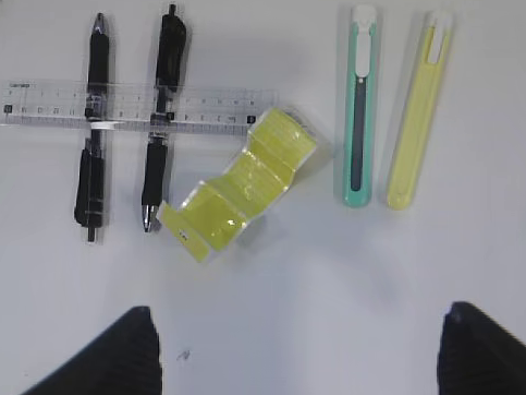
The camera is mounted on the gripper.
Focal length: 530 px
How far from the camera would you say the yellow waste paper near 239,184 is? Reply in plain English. The camera sees the yellow waste paper near 239,184 at a depth of 0.331 m.
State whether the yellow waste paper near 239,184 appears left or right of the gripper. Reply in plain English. To bring the tool in line with the yellow waste paper near 239,184, nudge it left.
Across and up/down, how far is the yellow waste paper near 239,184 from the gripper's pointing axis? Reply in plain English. The sideways and vertical offset from the gripper's axis to the yellow waste paper near 239,184 is 0.031 m to the left and 0.051 m down.
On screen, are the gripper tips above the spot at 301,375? Yes.
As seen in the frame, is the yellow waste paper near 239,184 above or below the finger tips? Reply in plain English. The yellow waste paper near 239,184 appears above the finger tips in the frame.
